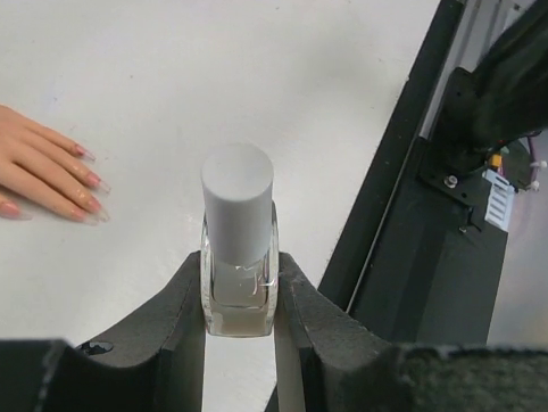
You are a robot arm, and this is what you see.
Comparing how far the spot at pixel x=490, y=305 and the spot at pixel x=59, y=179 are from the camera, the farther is the spot at pixel x=490, y=305.
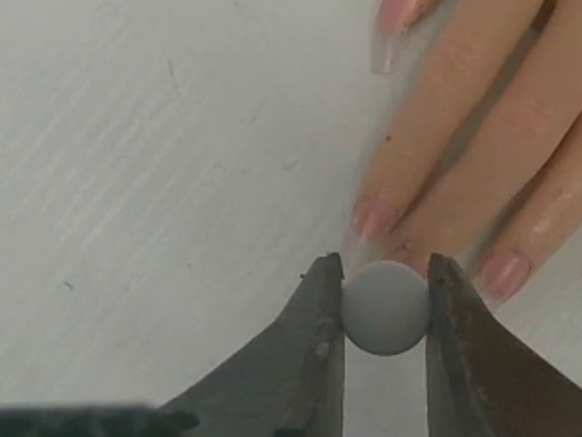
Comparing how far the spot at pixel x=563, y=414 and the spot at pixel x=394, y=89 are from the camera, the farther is the spot at pixel x=394, y=89.
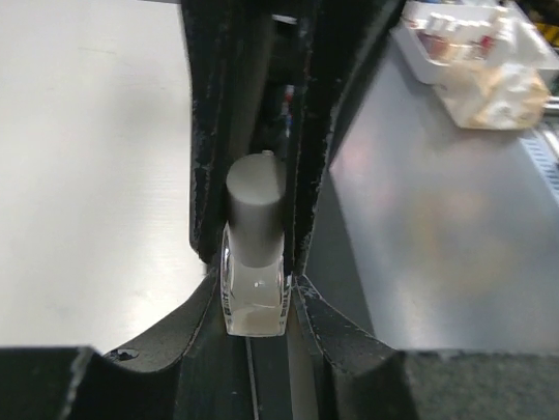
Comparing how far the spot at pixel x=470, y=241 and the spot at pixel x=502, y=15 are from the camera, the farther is the spot at pixel x=502, y=15.
